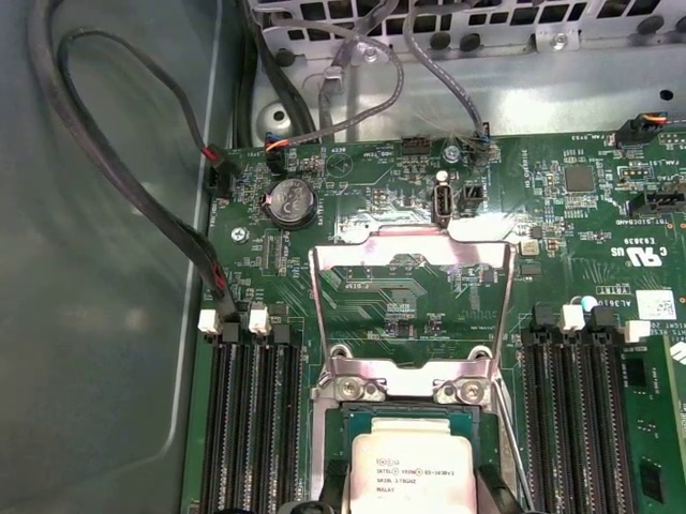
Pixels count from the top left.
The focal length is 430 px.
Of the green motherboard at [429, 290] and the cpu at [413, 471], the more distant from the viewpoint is the green motherboard.
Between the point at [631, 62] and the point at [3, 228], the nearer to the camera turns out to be the point at [3, 228].
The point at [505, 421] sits 15.7 cm from the camera.
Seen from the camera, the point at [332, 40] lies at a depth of 21.8 cm.
